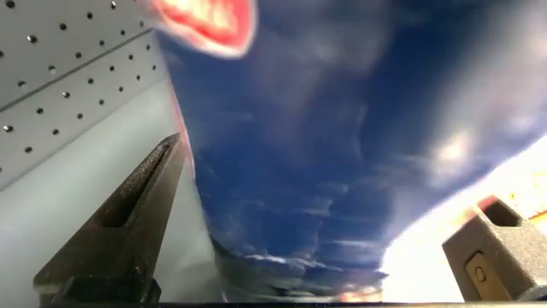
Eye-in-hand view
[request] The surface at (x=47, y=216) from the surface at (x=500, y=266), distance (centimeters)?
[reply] about 28.9 cm
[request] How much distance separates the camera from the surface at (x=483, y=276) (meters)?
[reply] about 0.079 m
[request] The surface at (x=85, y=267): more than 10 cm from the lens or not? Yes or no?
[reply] no
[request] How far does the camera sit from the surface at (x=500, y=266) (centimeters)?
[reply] about 7.4 cm
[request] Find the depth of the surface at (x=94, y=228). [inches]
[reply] about 3.0 in
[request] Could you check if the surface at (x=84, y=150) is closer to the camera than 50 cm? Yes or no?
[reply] yes
